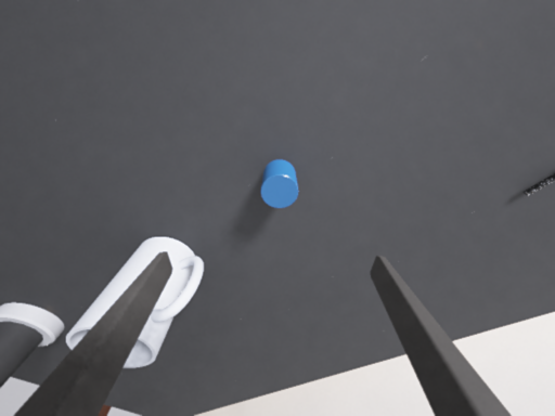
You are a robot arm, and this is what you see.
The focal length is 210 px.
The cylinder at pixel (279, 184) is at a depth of 16.8 cm.
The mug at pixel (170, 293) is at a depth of 20.5 cm.
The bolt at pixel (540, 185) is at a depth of 20.0 cm.
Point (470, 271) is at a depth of 27.3 cm.
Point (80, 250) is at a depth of 25.5 cm.
